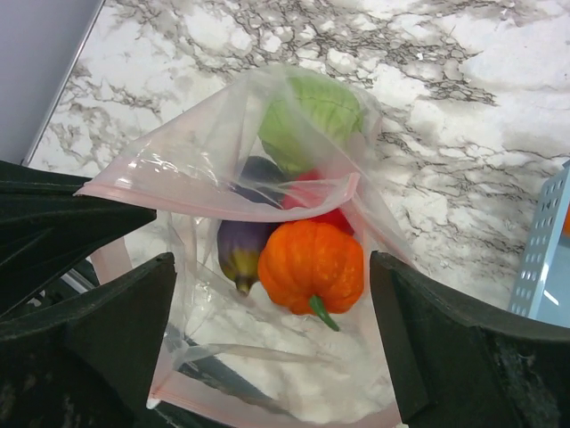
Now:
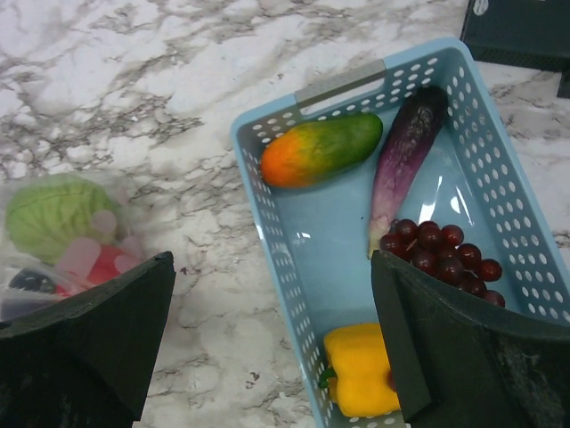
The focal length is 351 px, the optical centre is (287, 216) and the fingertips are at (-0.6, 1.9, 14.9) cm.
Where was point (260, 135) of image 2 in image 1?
out of view
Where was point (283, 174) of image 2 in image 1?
out of view
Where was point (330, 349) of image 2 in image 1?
out of view
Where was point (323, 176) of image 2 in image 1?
out of view
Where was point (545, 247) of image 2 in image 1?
out of view
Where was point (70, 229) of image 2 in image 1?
[330, 140]
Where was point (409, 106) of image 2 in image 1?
out of view
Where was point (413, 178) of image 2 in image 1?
out of view
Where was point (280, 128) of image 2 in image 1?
out of view
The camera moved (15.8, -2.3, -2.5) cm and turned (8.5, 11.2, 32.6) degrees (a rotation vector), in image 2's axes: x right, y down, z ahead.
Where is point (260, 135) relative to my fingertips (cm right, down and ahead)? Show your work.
In image 1: out of view, so can't triangulate
Estimated depth ≈ 33.2 cm
Right of the camera = (x − centre x) × depth ÷ focal length = (260 − 287) × 33.2 ÷ 351 = -2.6 cm
Down from the camera = (y − centre y) × depth ÷ focal length = (135 − 216) × 33.2 ÷ 351 = -7.7 cm
From the fingertips = (right, down, depth) − fingertips = (-2.6, -7.7, 33.2) − (-0.6, 1.9, 14.9) = (-2.0, -9.6, 18.3) cm
Between the fingers? no
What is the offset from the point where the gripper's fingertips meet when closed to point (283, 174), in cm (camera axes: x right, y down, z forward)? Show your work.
In image 1: out of view, so can't triangulate
Estimated depth ≈ 32.2 cm
Right of the camera = (x − centre x) × depth ÷ focal length = (283 − 287) × 32.2 ÷ 351 = -0.4 cm
Down from the camera = (y − centre y) × depth ÷ focal length = (174 − 216) × 32.2 ÷ 351 = -3.9 cm
From the fingertips = (right, down, depth) − fingertips = (-0.4, -3.9, 32.2) − (-0.6, 1.9, 14.9) = (0.2, -5.8, 17.3) cm
Between the fingers? no
